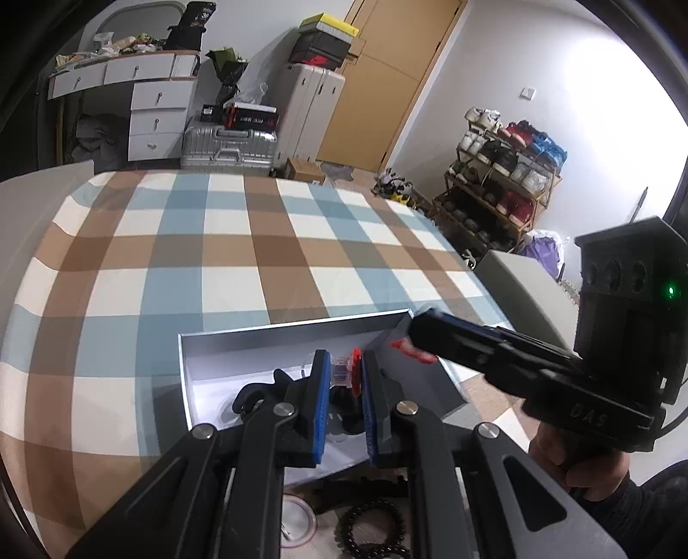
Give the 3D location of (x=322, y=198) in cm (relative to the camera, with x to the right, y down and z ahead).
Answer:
(-4.1, -17.7, 47.0)

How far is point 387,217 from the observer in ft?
1.688

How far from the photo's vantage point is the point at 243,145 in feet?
3.416

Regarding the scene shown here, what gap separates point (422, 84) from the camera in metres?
1.698

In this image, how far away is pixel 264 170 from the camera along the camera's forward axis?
1197 mm

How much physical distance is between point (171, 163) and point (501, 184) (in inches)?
74.63

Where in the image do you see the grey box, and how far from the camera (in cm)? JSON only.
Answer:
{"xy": [300, 339], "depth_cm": 18.4}

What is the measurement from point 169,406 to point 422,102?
2.609 metres

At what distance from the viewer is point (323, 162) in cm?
203.1

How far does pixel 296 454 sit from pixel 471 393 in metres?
0.263

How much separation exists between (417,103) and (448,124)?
403 mm

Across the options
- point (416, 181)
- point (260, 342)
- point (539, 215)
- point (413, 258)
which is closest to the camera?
point (260, 342)

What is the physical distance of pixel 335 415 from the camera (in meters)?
0.181

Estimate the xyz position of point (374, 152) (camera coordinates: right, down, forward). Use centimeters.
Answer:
(26.9, -127.9, 214.0)

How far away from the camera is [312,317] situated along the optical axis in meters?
0.263

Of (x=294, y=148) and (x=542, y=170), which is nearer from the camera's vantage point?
(x=542, y=170)

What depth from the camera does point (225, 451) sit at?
0.063 m

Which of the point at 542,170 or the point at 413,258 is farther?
the point at 542,170

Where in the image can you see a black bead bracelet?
(370, 529)
